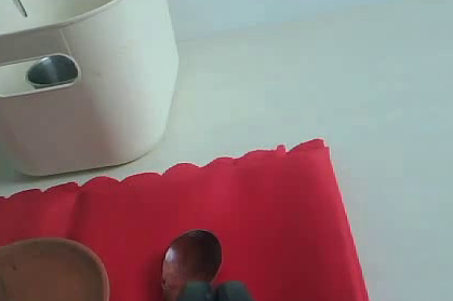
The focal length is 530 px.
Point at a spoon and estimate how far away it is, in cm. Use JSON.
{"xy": [192, 259], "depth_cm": 35.7}
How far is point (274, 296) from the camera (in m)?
0.32
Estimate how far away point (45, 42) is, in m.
0.40
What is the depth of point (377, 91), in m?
0.49
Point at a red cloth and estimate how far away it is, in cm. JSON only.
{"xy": [271, 204], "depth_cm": 38.9}
